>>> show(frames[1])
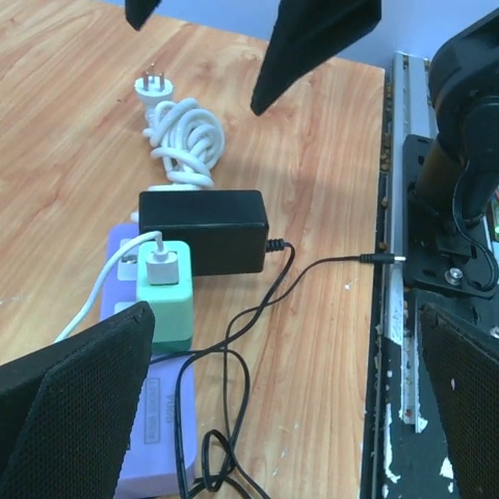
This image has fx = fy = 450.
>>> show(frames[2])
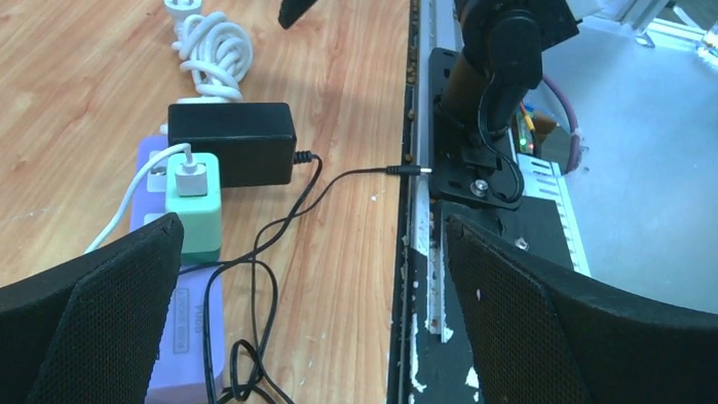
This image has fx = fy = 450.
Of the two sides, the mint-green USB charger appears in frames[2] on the left.
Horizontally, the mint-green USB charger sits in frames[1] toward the left.
